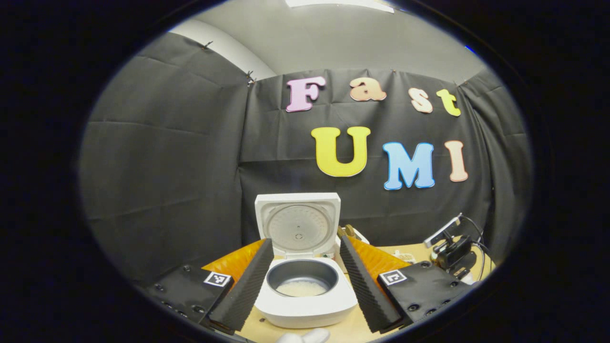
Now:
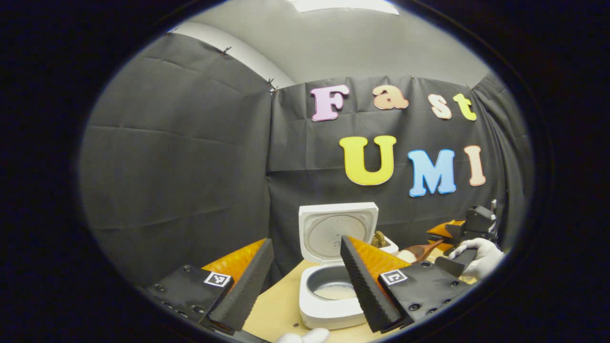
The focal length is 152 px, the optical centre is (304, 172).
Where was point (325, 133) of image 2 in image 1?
[298, 123]
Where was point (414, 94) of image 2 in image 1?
[394, 87]
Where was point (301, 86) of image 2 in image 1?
[279, 78]
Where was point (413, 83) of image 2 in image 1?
[394, 77]
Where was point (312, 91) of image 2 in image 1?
[289, 83]
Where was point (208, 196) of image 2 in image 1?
[179, 186]
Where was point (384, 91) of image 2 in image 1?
[362, 83]
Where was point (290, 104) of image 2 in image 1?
[266, 95]
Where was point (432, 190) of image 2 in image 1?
[408, 184]
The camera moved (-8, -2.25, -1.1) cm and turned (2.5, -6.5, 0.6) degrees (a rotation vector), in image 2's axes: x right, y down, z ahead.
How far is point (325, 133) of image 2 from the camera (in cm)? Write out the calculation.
Match in image 1: (298, 123)
Lens distortion: too large to triangulate
Estimated depth ≈ 103.1 cm
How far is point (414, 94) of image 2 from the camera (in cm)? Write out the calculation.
Match in image 1: (394, 87)
Lens distortion: too large to triangulate
Estimated depth ≈ 77.7 cm
